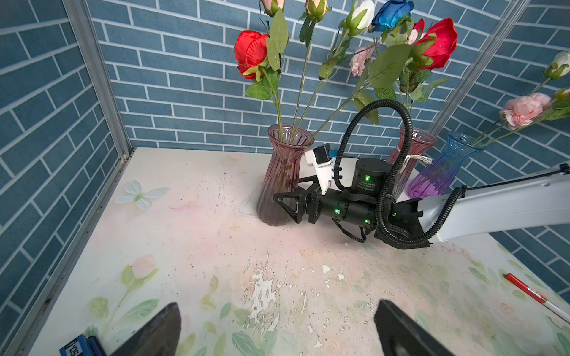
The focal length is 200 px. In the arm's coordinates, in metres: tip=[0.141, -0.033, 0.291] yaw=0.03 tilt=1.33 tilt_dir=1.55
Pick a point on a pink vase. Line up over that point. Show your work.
Pink vase: pixel (282, 174)
Going straight down, the gripper lands: below the image
Error right in the image ≈ 0.046 m
Error up in the image ≈ 0.313 m
Image right, in the arm's axes = (cos(yaw), sin(yaw)) = (cos(0.03), sin(0.03)) = (1.000, 0.030)
Image up, in the arm's axes = (-sin(yaw), cos(yaw)) = (-0.030, 1.000)
Move = error right × image right + error up × image up = 0.046 × (1.000, 0.030) + 0.313 × (-0.030, 1.000) = (0.037, 0.314) m
Goal = tip + move = (0.141, -0.033) + (0.037, 0.314) = (0.178, 0.281) m
Distance to move = √(0.037² + 0.314²) = 0.316 m
Already lined up (within 0.02 m)? 0.316 ≥ 0.02, so no
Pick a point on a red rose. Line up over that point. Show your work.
Red rose: pixel (250, 48)
Going straight down, the gripper lands: below the image
Error right in the image ≈ -0.055 m
Error up in the image ≈ 0.417 m
Image right, in the arm's axes = (cos(yaw), sin(yaw)) = (cos(0.03), sin(0.03)) = (1.000, 0.030)
Image up, in the arm's axes = (-sin(yaw), cos(yaw)) = (-0.030, 1.000)
Move = error right × image right + error up × image up = -0.055 × (1.000, 0.030) + 0.417 × (-0.030, 1.000) = (-0.068, 0.415) m
Goal = tip + move = (0.141, -0.033) + (-0.068, 0.415) = (0.073, 0.382) m
Distance to move = √((-0.068)² + 0.415²) = 0.421 m
Already lined up (within 0.02 m)? 0.421 ≥ 0.02, so no
